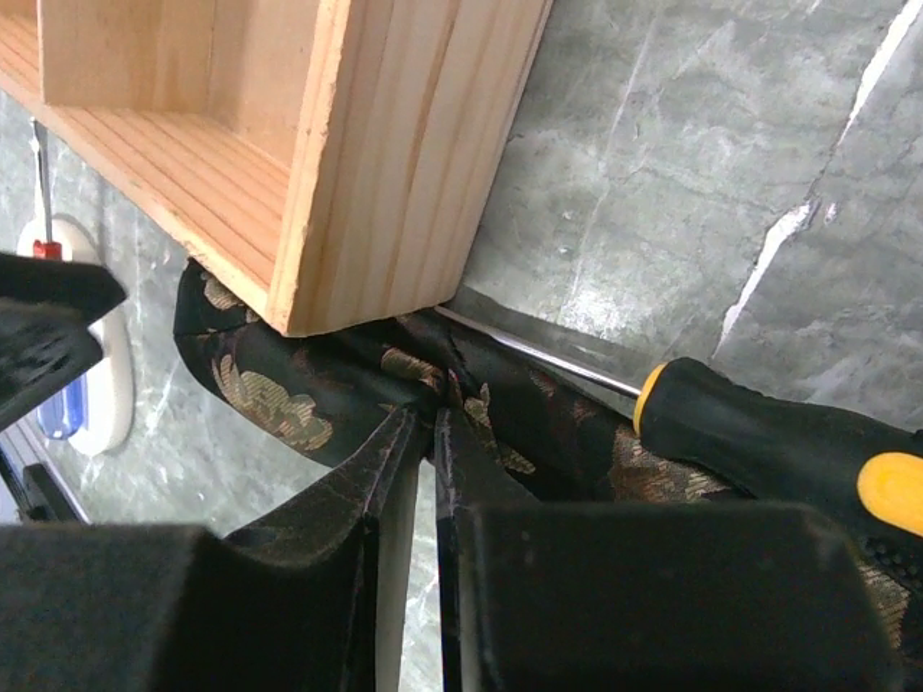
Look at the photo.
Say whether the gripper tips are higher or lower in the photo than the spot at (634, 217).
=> lower
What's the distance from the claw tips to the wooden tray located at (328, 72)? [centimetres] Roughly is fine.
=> 8 centimeters
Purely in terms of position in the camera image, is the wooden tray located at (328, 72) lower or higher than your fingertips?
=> higher
